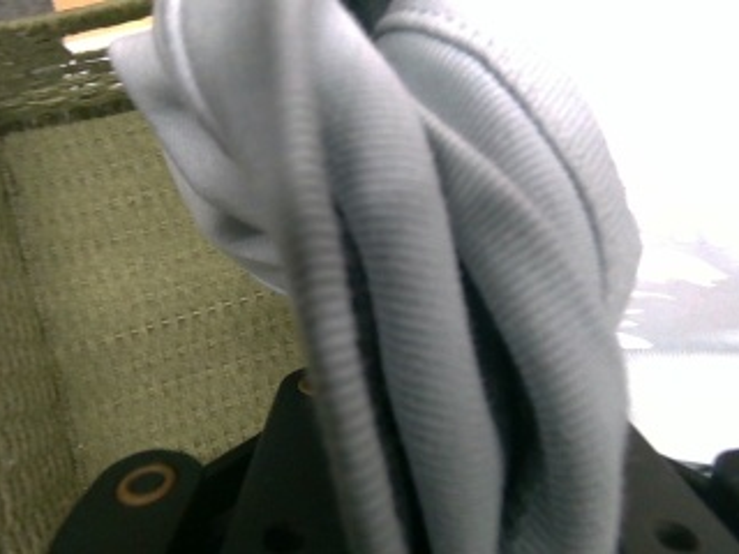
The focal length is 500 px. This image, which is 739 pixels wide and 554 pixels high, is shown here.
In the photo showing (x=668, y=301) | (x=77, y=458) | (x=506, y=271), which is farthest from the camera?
(x=668, y=301)

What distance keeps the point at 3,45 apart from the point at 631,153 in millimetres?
485

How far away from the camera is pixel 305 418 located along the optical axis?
8.0 centimetres

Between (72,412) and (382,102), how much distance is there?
0.409 m

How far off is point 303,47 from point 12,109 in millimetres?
410

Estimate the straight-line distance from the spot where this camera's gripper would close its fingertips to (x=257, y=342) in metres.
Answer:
0.299

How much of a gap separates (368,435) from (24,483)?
34.6 centimetres

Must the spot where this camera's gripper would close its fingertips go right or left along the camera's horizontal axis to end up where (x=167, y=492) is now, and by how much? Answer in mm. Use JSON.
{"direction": "left", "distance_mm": 33}

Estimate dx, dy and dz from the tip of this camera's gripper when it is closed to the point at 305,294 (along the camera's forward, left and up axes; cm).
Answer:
(-5.3, 1.5, 0.5)

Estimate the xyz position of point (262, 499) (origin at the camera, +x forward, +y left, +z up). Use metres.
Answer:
(0.063, 0.014, -0.028)

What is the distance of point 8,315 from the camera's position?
1.102 feet

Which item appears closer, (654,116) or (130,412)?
(130,412)

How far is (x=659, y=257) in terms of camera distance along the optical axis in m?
0.442

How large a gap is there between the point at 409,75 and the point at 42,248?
40.8 cm

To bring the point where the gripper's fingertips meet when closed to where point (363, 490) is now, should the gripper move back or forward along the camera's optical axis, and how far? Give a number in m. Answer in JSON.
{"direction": "back", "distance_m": 0.054}

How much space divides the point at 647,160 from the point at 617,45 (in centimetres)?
10.7

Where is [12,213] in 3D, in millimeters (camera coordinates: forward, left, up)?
(376, 274, 49)

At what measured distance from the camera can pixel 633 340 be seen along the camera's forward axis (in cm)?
43.3

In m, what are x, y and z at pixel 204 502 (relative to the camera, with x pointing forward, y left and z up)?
(0.068, 0.023, -0.031)

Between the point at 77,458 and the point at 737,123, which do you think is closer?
the point at 77,458

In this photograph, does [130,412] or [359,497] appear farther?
[130,412]

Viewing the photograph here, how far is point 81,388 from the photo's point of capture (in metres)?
0.376

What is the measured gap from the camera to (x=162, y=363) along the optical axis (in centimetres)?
38.5

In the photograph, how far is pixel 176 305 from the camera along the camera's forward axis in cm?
38.9

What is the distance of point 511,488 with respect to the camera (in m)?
0.063

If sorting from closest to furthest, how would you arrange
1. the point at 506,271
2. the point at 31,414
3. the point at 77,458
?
1. the point at 506,271
2. the point at 31,414
3. the point at 77,458

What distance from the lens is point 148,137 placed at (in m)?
0.395
